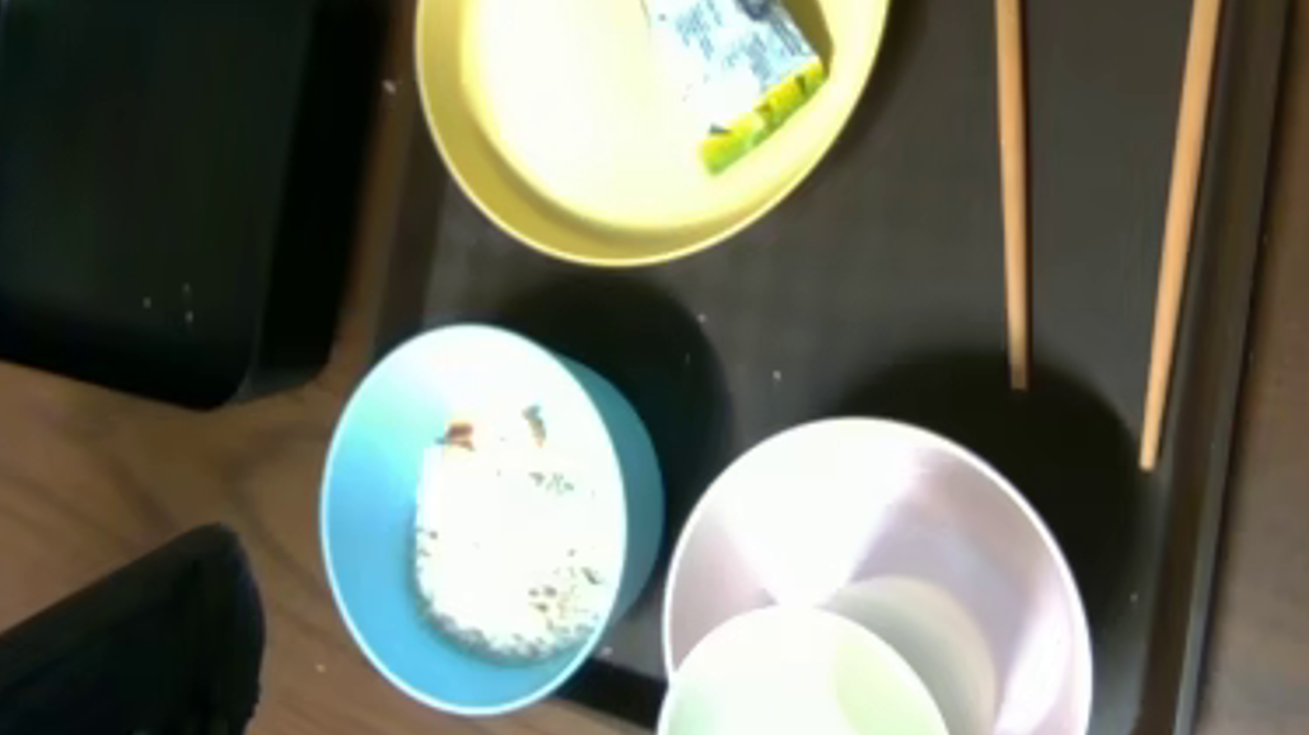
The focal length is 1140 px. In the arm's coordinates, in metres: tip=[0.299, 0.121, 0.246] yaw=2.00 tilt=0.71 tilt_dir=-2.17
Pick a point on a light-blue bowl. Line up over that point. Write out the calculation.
Light-blue bowl: at (467, 372)
Spot straight below the gripper: (1135, 459)
Error right in the image ≈ -0.222 m
Error up in the image ≈ 0.025 m
Image right, in the arm's axes = (cos(yaw), sin(yaw)) = (cos(2.00), sin(2.00)) = (-0.416, 0.909)
Image up, in the arm's axes = (-sin(yaw), cos(yaw)) = (-0.909, -0.416)
Move = error right · image right + error up · image up = -0.222 · (-0.416, 0.909) + 0.025 · (-0.909, -0.416) = (0.070, -0.212) m
Target = tip + move = (0.299, 0.121) + (0.070, -0.212) = (0.369, -0.091) m
Length of the move = √(0.070² + (-0.212)²) = 0.223 m
Already lined up (within 0.02 m)? 0.223 ≥ 0.02, so no
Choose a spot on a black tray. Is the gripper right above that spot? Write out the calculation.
Black tray: at (831, 316)
Spot straight below the gripper: (1135, 459)
Error right in the image ≈ -0.092 m
Error up in the image ≈ 0.042 m
Image right, in the arm's axes = (cos(yaw), sin(yaw)) = (cos(2.00), sin(2.00)) = (-0.416, 0.909)
Image up, in the arm's axes = (-sin(yaw), cos(yaw)) = (-0.909, -0.416)
Move = error right · image right + error up · image up = -0.092 · (-0.416, 0.909) + 0.042 · (-0.909, -0.416) = (0.000, -0.101) m
Target = tip + move = (0.299, 0.121) + (0.000, -0.101) = (0.299, 0.020) m
Length of the move = √(0.000² + (-0.101)²) = 0.101 m
Lined up (within 0.02 m)? 0.101 ≥ 0.02, so no
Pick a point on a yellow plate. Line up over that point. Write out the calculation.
Yellow plate: at (558, 124)
Spot straight below the gripper: (1135, 459)
Error right in the image ≈ -0.195 m
Error up in the image ≈ 0.114 m
Image right, in the arm's axes = (cos(yaw), sin(yaw)) = (cos(2.00), sin(2.00)) = (-0.416, 0.909)
Image up, in the arm's axes = (-sin(yaw), cos(yaw)) = (-0.909, -0.416)
Move = error right · image right + error up · image up = -0.195 · (-0.416, 0.909) + 0.114 · (-0.909, -0.416) = (-0.023, -0.225) m
Target = tip + move = (0.299, 0.121) + (-0.023, -0.225) = (0.276, -0.104) m
Length of the move = √((-0.023)² + (-0.225)²) = 0.226 m
Already lined up (within 0.02 m)? 0.226 ≥ 0.02, so no
